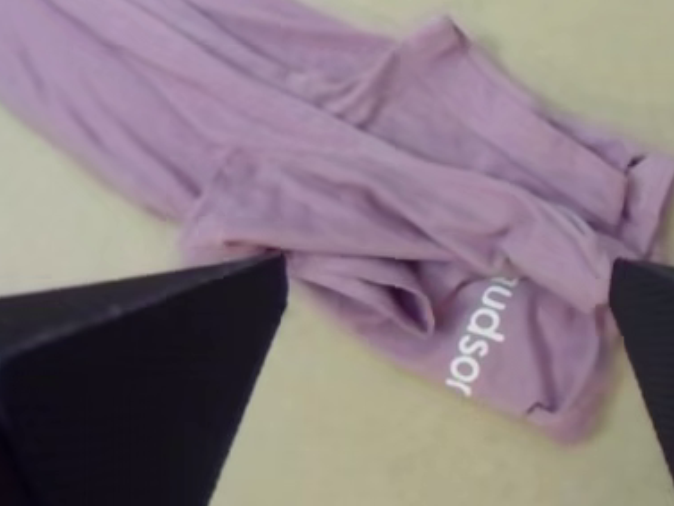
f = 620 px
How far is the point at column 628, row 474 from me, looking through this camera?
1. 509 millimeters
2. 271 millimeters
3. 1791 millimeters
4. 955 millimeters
2.
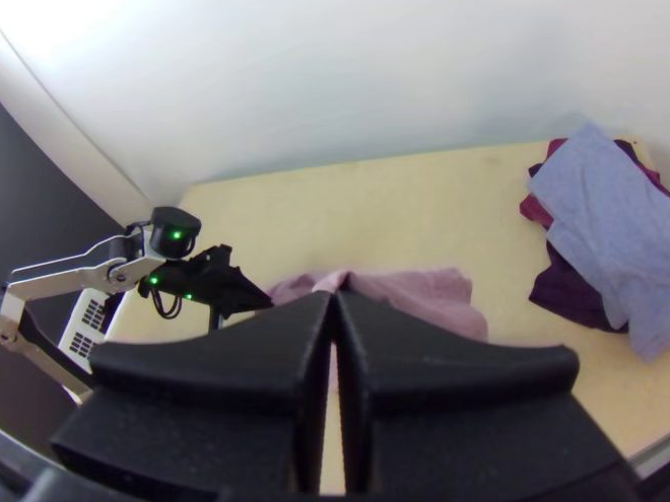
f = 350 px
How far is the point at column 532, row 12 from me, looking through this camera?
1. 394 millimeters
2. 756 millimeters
1.
